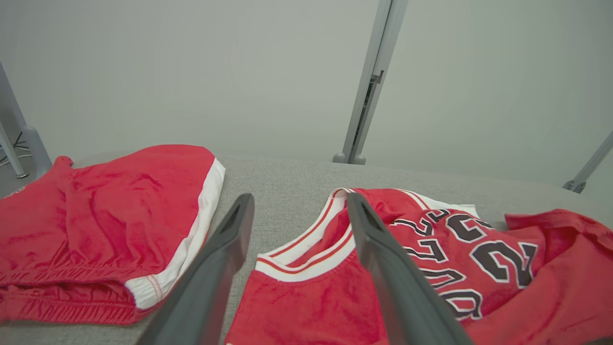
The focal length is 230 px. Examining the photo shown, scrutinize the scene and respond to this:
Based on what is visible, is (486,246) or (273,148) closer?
(486,246)

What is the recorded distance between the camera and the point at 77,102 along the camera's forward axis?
604 millimetres

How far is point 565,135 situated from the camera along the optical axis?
0.793 metres

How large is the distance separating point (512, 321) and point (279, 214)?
224 millimetres

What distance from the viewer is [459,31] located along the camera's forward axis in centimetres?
59.8

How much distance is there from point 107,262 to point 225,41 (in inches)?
22.43

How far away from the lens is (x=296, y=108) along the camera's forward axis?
2.210ft

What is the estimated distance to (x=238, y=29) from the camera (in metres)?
0.557

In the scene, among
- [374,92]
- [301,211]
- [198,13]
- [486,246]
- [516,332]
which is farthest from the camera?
[374,92]

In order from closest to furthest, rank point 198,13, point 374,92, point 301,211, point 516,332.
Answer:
point 516,332 → point 301,211 → point 198,13 → point 374,92

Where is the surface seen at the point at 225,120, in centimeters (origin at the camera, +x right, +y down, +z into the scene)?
(-23.5, -18.3, 67.3)

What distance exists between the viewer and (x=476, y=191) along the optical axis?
1.400 feet

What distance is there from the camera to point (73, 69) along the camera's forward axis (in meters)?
0.561

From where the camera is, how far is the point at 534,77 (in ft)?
2.215

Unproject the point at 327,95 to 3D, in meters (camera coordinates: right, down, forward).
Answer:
(0.060, -0.251, 0.663)

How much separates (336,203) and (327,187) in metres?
0.049

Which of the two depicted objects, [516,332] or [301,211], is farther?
[301,211]

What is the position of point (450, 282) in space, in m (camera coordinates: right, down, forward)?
(0.120, 0.083, 0.191)

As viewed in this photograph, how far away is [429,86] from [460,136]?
0.721 feet

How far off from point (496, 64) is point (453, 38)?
171mm

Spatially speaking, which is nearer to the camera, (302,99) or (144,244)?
(144,244)

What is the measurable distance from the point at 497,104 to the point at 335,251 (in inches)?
32.47

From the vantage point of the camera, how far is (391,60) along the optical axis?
0.625m
